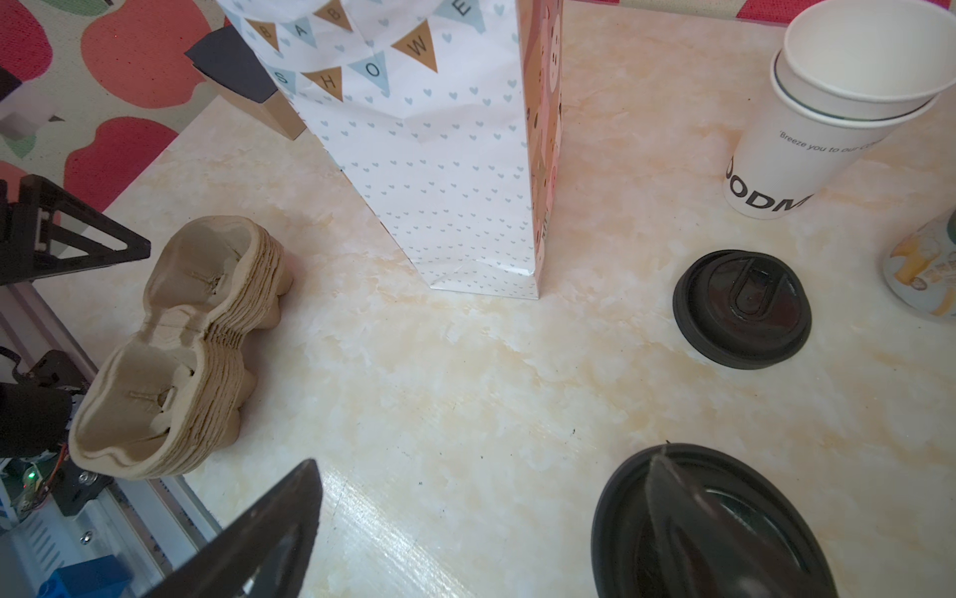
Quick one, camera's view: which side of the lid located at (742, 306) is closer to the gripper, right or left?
left
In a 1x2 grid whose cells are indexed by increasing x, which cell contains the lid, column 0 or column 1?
column 1
